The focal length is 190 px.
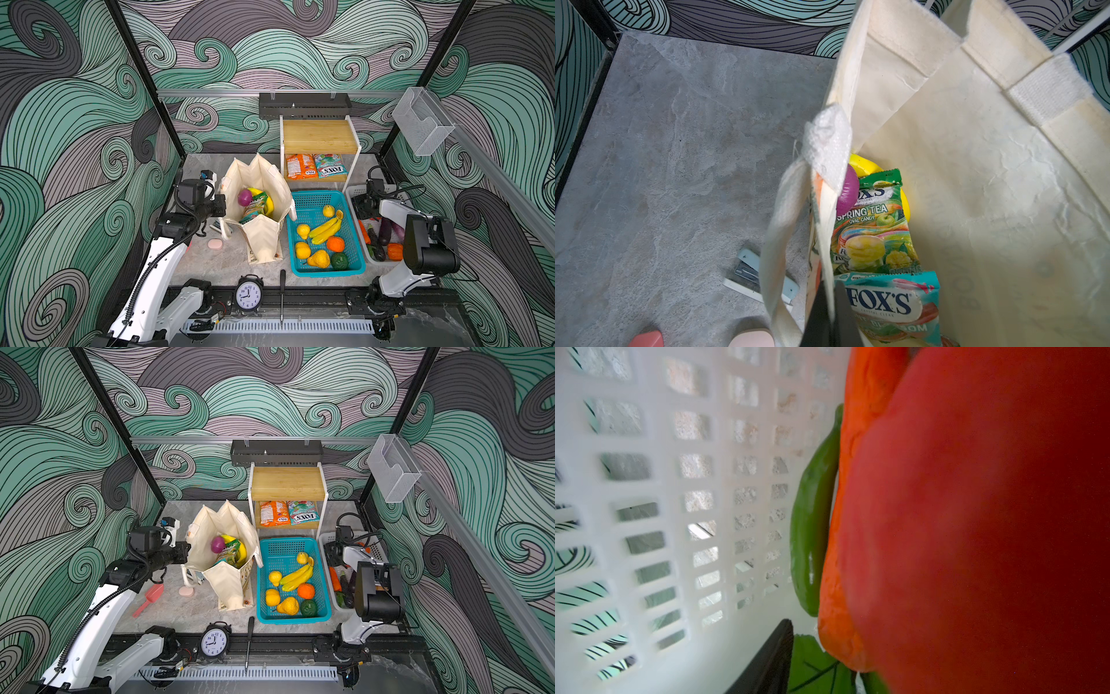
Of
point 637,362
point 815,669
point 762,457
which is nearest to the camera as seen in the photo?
point 637,362

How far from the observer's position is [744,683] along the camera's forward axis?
60 mm

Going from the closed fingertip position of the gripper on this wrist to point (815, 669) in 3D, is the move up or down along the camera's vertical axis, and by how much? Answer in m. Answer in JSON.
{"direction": "down", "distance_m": 0.020}

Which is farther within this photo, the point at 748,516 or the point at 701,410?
the point at 748,516

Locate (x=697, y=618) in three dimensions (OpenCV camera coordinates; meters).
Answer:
(-0.056, 0.037, 0.076)

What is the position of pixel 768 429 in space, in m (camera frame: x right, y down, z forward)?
(-0.024, -0.028, 0.066)

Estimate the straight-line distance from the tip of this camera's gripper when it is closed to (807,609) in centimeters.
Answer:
2.0

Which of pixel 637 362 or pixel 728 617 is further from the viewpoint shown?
pixel 728 617

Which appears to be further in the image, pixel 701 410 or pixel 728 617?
pixel 728 617

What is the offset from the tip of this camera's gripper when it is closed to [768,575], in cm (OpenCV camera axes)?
(-3.4, -2.4, 0.1)

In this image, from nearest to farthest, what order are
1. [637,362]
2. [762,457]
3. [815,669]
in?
1. [637,362]
2. [762,457]
3. [815,669]

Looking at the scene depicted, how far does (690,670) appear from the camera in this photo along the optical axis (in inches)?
3.13

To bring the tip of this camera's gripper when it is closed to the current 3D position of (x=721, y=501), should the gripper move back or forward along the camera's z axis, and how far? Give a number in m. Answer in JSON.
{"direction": "back", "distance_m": 0.030}

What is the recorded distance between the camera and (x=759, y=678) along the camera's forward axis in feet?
0.204

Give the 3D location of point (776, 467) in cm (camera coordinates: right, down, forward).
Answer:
(-2.4, -1.8, 7.4)

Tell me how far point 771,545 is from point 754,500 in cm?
2.4

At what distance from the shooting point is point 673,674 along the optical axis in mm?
75

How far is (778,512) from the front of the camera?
0.084 metres

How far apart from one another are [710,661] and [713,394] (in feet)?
0.319

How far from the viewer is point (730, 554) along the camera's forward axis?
76 millimetres

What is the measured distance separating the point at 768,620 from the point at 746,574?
33mm

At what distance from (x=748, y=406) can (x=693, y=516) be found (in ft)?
0.118

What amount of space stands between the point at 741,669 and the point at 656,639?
0.040 meters

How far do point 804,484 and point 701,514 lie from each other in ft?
0.119

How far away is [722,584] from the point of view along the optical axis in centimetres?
7.9

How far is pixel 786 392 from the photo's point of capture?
65mm

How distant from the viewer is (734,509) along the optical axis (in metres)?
0.069
